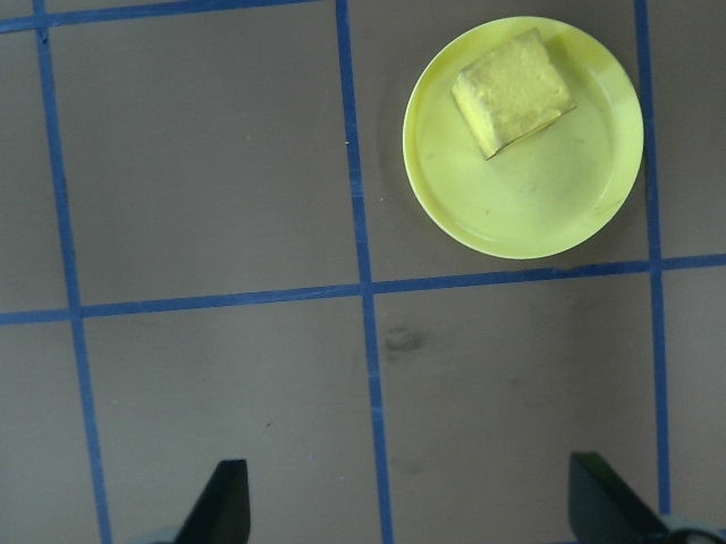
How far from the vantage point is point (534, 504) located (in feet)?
1.48

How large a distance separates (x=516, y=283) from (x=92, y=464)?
15.52 inches

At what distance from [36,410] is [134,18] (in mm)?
338

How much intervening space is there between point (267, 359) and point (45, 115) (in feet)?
0.89

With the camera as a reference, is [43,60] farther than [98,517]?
No

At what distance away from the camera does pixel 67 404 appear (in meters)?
0.45

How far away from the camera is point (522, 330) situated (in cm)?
43.8

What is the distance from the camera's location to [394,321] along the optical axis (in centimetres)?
43.8

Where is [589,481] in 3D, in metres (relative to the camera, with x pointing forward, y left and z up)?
(0.132, -0.056, -0.053)

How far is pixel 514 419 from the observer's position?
1.459 ft

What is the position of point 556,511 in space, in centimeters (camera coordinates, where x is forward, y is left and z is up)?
(45.1, -16.3, -20.7)

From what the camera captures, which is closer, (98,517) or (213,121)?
(213,121)

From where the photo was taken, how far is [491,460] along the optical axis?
448mm

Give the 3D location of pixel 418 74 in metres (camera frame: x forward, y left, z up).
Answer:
(0.422, -0.040, 0.159)

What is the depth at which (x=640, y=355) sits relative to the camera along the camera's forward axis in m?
0.44

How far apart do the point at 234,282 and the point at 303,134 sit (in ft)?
0.44

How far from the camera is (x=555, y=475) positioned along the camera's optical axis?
1.471 feet

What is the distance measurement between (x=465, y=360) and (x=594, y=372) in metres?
0.11

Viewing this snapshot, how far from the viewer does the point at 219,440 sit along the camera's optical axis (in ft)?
1.47
